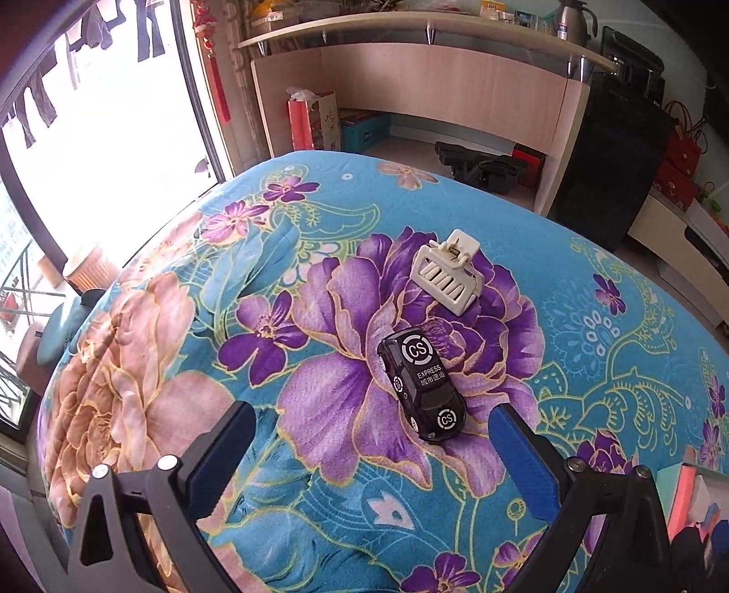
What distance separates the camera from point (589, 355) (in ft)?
0.568

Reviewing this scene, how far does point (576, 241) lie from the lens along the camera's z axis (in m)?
0.240

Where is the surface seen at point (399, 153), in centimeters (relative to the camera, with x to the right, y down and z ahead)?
(15.4, -86.9, 125.6)

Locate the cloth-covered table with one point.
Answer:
(615,365)

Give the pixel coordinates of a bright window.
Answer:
[114,137]

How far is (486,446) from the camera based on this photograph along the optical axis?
14.9 centimetres

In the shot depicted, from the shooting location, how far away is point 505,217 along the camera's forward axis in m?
0.264

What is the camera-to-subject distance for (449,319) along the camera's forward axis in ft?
0.664

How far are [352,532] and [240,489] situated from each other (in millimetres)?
72

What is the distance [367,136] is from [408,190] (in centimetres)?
127.4

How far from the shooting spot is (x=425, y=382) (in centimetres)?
14.9

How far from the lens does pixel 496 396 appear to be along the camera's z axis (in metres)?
0.168

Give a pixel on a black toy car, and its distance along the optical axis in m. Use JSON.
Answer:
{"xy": [423, 389], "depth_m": 0.148}

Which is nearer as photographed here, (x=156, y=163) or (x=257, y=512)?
(x=257, y=512)

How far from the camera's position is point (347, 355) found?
0.187 metres

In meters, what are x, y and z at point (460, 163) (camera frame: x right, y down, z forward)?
(0.369, -0.643, 0.971)

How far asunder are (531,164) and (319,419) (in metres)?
1.369

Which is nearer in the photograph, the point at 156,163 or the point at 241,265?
the point at 241,265

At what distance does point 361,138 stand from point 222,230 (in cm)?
128.7

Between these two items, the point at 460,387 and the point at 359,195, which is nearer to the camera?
the point at 460,387
